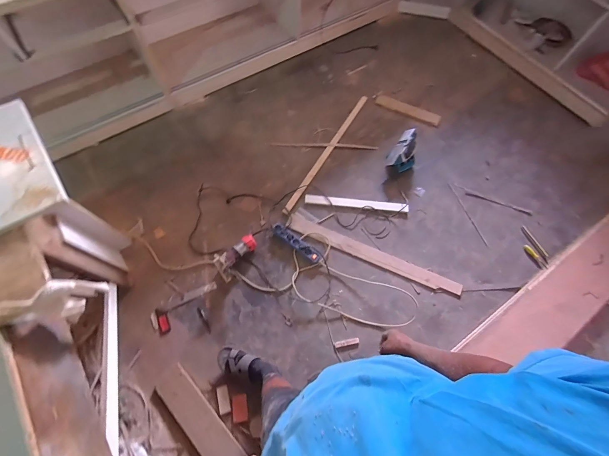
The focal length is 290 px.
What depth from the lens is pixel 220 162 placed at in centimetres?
172.8

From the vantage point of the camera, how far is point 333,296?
4.964 feet

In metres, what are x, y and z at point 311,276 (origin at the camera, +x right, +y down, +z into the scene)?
(0.039, 0.259, 1.543)

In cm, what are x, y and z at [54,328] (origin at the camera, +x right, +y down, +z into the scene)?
(-66.8, 27.0, 76.4)

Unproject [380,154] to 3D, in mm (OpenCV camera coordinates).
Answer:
(494, -480, 1869)

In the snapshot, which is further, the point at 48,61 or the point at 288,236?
the point at 48,61

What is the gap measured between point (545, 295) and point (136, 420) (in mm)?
2133

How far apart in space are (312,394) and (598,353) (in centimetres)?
190.5

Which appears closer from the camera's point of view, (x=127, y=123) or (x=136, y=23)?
(x=136, y=23)

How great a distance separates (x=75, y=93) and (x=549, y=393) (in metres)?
2.621

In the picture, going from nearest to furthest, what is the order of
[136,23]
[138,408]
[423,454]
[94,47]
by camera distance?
[423,454] < [138,408] < [136,23] < [94,47]

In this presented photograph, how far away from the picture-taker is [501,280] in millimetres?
1621

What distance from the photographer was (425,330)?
145.0 centimetres

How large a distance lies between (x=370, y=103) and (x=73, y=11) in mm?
1869

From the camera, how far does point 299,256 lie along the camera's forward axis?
155.6 cm

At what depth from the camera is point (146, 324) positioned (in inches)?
55.10

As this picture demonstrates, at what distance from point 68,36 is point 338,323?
228.3 centimetres

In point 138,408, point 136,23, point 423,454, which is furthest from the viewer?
point 136,23

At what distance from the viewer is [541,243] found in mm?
1727

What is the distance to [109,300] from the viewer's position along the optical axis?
124.3 centimetres

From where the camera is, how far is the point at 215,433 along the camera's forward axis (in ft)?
4.085

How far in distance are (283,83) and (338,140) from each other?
70.7cm

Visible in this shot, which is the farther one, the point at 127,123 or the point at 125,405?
the point at 127,123
